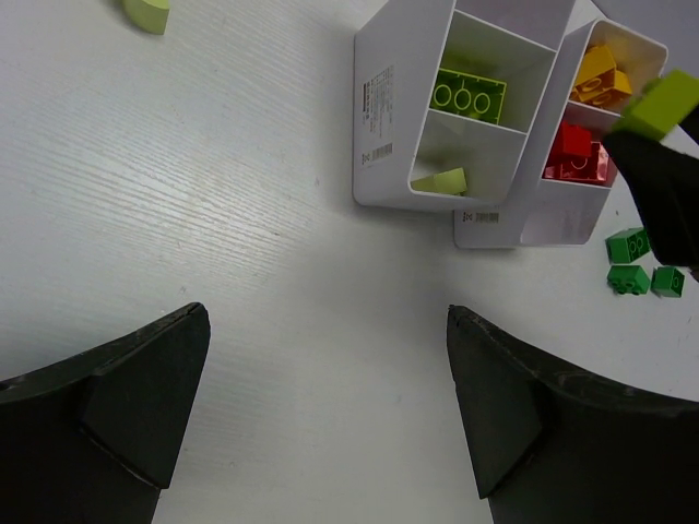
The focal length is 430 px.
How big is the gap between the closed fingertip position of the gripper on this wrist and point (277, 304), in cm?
16.6

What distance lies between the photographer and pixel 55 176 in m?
0.245

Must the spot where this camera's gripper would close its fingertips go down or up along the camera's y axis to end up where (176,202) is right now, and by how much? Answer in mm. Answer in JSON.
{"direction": "up", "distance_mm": 58}

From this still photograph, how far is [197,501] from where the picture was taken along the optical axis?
28.2cm

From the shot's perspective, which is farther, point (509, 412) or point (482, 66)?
point (482, 66)

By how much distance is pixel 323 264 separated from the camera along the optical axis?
0.328 metres

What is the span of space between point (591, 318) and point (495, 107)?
319mm

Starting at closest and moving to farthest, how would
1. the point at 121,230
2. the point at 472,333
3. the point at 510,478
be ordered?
the point at 510,478
the point at 472,333
the point at 121,230

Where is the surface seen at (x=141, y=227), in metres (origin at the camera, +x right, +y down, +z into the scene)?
(-0.125, -0.024, 0.267)

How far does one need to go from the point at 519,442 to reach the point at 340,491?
0.938 feet

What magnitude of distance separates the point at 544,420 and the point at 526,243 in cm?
27.7

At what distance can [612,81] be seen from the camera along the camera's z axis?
1.034ft

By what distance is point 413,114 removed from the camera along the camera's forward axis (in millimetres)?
271

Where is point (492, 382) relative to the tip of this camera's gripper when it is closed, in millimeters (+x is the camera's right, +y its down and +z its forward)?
(42, 12, -46)

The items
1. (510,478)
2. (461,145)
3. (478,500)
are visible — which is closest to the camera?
(510,478)

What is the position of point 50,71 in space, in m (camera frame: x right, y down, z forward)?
(-0.167, -0.112, 0.244)

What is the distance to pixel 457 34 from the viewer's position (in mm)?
263

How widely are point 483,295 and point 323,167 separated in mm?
199

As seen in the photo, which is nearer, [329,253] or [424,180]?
[329,253]

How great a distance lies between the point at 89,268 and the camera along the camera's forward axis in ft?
0.829

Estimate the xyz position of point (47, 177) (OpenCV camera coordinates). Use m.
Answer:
(-0.168, -0.051, 0.243)

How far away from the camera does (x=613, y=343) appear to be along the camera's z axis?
0.516m

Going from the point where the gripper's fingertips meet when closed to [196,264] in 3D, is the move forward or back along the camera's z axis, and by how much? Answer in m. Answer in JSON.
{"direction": "forward", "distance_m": 0.133}

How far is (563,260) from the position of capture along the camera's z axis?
469 mm

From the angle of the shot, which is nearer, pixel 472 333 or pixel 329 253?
pixel 472 333

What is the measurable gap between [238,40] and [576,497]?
319mm

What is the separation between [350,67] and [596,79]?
18.3 centimetres
